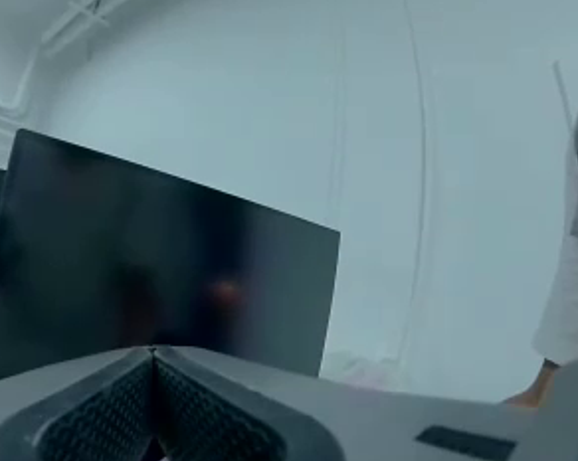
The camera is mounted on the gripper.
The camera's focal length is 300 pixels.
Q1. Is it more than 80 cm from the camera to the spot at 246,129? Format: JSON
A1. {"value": true}

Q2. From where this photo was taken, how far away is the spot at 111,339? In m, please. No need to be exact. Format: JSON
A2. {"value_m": 0.25}

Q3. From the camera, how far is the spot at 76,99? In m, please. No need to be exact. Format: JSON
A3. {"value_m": 2.16}

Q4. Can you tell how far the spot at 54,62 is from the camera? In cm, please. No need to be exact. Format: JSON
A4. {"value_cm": 233}

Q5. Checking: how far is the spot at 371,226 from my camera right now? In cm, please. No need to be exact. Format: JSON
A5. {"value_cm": 115}

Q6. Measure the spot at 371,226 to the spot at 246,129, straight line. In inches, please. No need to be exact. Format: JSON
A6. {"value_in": 28}

